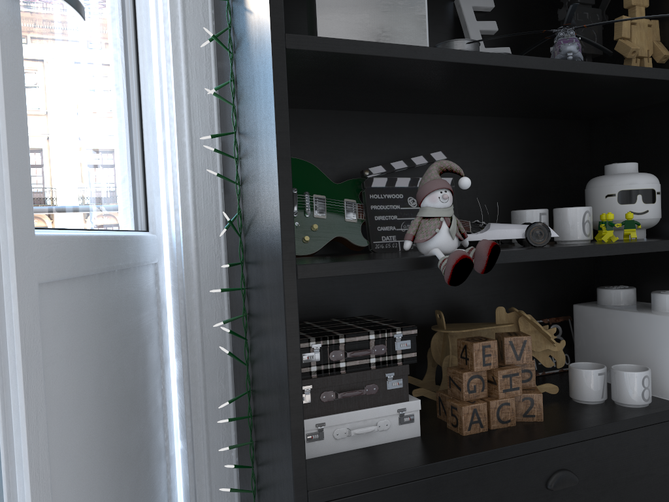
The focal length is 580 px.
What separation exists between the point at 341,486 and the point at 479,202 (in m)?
0.72

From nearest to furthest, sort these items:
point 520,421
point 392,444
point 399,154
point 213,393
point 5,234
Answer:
point 5,234, point 392,444, point 520,421, point 213,393, point 399,154

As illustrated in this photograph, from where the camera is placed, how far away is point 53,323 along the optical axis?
0.68m

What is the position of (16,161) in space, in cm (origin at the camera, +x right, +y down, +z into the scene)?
(-33, -10, 60)

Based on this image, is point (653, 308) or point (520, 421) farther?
point (653, 308)

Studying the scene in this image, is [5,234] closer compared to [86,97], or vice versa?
[5,234]

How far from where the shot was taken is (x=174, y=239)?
109cm

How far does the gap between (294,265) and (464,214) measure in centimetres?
61

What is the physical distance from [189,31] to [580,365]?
0.98 m

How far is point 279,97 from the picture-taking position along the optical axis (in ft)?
2.46

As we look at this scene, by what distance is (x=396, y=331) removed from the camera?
94 cm

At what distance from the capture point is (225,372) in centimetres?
109

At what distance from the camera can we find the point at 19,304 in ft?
1.95

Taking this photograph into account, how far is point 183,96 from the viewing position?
1059mm

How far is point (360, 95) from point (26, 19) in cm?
54

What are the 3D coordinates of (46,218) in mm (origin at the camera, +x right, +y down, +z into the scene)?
(-346, -45, 697)

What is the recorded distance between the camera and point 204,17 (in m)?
1.07

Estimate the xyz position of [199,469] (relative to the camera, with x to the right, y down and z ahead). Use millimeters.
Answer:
(-252, 399, 1082)

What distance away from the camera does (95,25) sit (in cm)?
89

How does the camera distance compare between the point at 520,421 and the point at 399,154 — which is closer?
the point at 520,421

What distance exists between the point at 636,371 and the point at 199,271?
0.85 meters

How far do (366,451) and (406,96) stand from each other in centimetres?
62

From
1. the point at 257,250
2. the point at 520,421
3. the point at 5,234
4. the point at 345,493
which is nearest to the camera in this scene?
the point at 5,234
